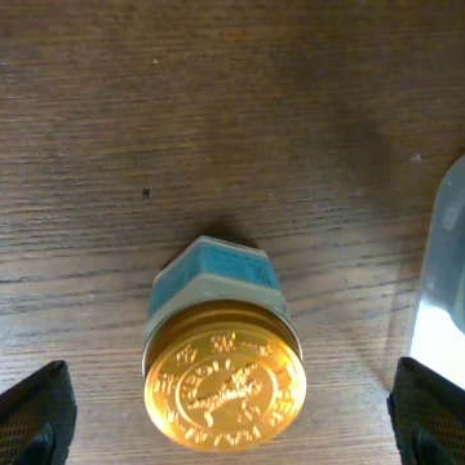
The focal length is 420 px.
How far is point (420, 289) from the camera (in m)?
0.153
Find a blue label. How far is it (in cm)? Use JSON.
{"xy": [213, 258], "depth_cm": 12.1}
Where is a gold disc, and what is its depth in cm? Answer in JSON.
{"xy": [225, 379], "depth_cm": 9.7}
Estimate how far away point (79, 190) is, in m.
0.131
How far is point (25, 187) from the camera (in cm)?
13.0
